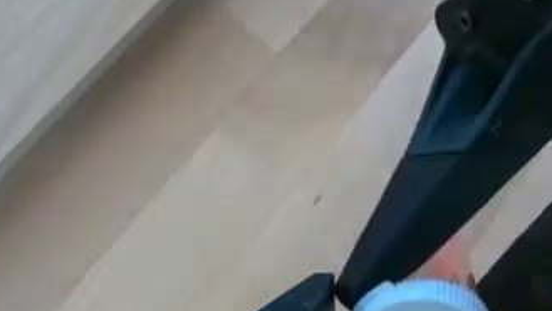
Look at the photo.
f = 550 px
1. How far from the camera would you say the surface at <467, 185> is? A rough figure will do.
10 centimetres
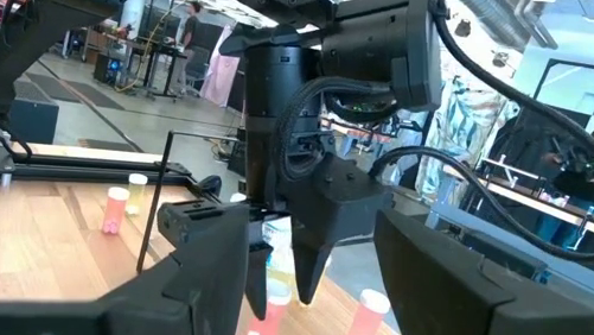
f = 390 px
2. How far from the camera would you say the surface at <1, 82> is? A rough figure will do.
48 centimetres
